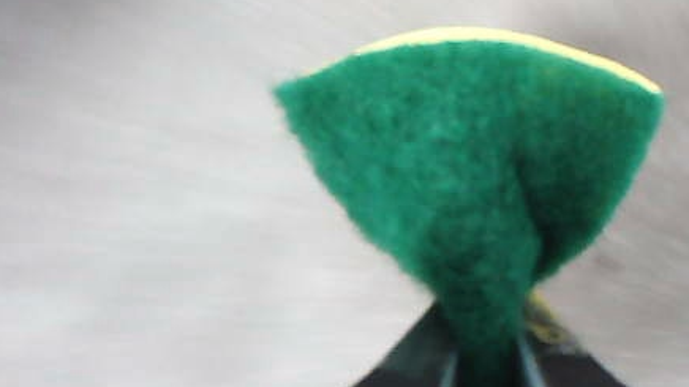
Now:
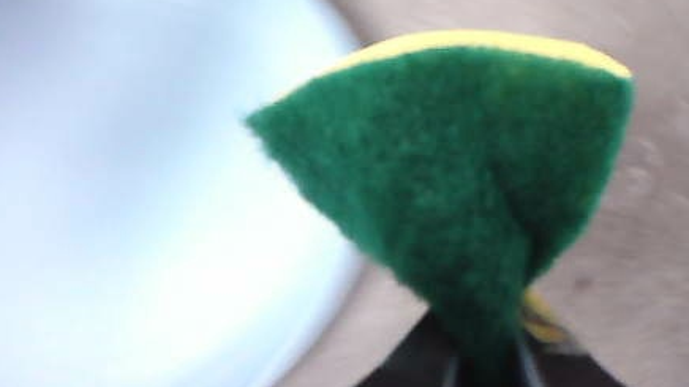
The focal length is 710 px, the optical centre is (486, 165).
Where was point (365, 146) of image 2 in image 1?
moved
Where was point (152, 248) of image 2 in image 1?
[80, 164]
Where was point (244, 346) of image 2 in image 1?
[182, 299]
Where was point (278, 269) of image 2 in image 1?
[229, 206]
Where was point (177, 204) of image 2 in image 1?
[112, 110]
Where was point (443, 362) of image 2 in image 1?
on the gripper
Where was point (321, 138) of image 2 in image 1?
moved
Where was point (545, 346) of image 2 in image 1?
on the gripper
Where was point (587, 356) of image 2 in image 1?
on the gripper
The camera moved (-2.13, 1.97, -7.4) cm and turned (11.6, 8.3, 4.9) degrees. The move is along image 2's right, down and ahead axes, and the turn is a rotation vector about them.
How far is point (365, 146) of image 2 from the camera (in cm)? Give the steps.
Match in image 1: it moved, so can't triangulate
Depth by eye ≈ 10.2 cm
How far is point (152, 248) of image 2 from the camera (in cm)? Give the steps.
Match in image 1: (80, 164)
Lens distortion: small
Without the rotation = (80, 164) rotated by (-11.6, -8.3, -4.9) degrees = (-76, 362)
Disparity in x = -76 − 152 = -228 px
Pixels from centre = -76 − 486 = -562 px
Depth = (focal length × move right − pixels from centre × move ahead) ÷ disparity = (710 × (-2.13) − (-562) × (-7.4)) ÷ (-228) = (-1512.3 − 4158.8) ÷ (-228) = -5671.1 ÷ (-228) = 24.9 cm
